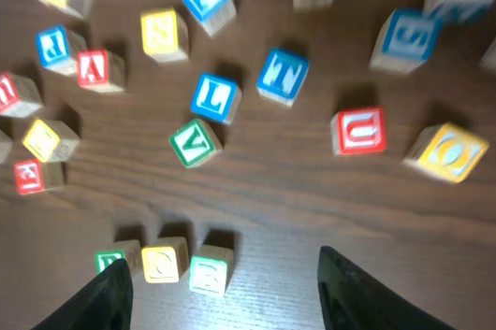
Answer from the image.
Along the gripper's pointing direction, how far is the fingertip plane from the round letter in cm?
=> 11.5cm forward.
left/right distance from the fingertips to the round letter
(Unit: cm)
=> Approximately 15.4cm right.
